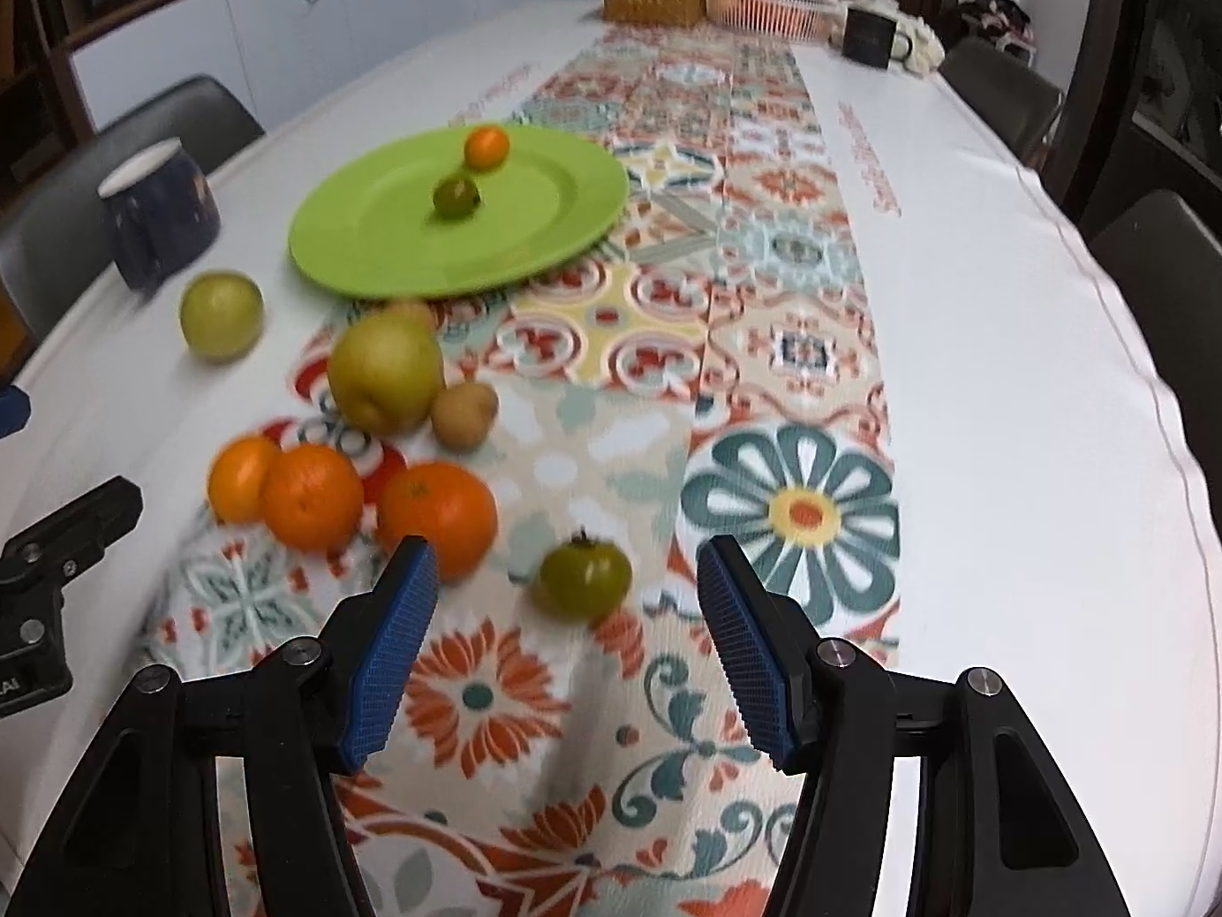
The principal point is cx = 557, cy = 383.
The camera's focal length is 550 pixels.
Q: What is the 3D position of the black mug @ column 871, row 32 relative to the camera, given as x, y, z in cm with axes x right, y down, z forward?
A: (47.9, -58.0, 61.6)
